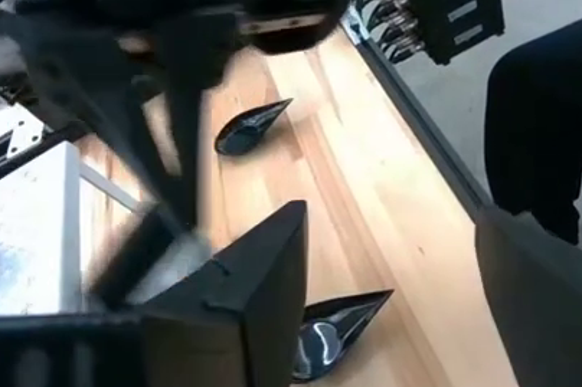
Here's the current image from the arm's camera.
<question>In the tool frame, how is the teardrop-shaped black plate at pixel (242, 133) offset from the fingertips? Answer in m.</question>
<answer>0.125m to the left / 0.098m down / 0.353m forward</answer>
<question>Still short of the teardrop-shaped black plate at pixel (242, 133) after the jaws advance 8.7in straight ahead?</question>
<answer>yes</answer>
